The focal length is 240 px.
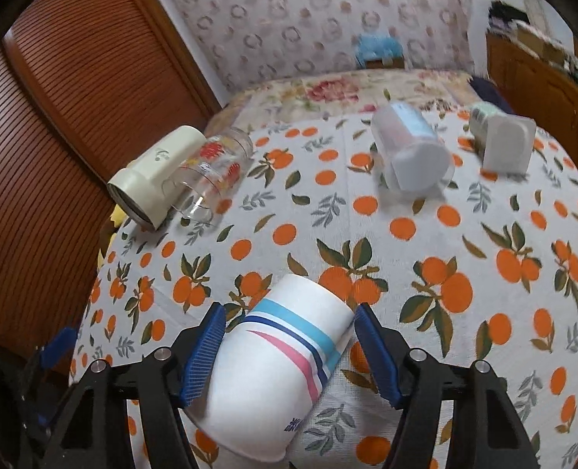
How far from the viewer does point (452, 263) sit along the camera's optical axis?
0.137m

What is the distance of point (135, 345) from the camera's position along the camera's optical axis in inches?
7.28

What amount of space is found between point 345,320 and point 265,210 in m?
0.141

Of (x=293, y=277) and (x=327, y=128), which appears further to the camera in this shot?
(x=327, y=128)

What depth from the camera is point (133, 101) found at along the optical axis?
0.720 m

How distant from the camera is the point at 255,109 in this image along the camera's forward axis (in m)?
1.006

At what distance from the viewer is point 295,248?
18.9cm

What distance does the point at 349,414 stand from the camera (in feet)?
0.352

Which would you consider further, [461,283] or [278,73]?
[278,73]

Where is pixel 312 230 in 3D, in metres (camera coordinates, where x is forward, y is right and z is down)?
(0.194, 0.020, -0.004)

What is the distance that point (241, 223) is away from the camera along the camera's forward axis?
227 millimetres

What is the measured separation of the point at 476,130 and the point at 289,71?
2027mm

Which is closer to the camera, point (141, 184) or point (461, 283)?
point (461, 283)

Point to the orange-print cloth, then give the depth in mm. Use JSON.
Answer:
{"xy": [465, 257], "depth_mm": 136}

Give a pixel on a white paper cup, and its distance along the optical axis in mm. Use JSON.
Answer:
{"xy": [276, 365], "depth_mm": 89}

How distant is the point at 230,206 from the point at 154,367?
0.204 m

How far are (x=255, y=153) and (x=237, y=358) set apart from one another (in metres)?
0.261

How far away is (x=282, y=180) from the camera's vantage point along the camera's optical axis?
0.244 meters

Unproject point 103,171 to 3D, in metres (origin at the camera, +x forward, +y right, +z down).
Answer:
(0.636, -0.663, -0.237)
